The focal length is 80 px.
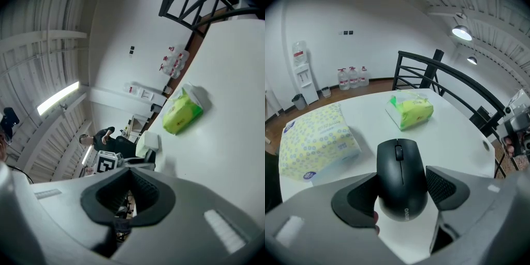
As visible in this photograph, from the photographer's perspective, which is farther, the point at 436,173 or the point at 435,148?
the point at 435,148

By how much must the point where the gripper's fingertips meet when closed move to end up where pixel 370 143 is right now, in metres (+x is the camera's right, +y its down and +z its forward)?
(-0.073, -0.025, 0.067)

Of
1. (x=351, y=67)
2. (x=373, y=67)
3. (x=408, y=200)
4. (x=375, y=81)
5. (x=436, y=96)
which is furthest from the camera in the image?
(x=375, y=81)

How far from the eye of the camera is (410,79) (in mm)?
2614

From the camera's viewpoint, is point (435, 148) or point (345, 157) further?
point (435, 148)

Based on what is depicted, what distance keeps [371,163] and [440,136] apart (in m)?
0.221

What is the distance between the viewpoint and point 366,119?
0.721 ft

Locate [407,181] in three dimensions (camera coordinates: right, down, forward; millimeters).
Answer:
(12, 59, 85)

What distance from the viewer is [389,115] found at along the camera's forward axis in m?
0.244

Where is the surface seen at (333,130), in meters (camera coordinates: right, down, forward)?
(-0.086, -0.002, 0.089)

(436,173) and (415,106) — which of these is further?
(415,106)

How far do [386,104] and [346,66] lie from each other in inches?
87.71

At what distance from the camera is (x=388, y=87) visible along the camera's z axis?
212.0 centimetres

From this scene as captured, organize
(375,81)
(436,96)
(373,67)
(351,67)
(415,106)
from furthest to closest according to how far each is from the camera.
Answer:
(375,81) > (373,67) > (351,67) > (436,96) > (415,106)

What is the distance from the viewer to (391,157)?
99 millimetres

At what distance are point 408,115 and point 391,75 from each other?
111.45 inches

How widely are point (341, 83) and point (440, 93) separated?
11.816 feet

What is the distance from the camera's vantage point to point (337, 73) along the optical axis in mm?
1359

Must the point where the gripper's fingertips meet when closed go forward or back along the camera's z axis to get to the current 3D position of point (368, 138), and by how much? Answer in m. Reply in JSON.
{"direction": "forward", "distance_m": 0.073}

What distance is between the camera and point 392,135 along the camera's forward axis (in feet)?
0.674

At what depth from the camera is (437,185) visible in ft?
0.251

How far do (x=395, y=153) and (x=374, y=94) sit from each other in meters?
0.300

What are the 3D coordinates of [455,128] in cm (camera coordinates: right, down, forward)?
(25.0, -1.8, 29.3)

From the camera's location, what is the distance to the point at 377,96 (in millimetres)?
303

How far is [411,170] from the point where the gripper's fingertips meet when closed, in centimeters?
2.0

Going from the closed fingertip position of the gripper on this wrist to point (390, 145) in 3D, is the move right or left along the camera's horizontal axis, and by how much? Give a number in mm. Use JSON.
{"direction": "left", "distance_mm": 20}

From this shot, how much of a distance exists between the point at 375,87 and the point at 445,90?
1851 millimetres
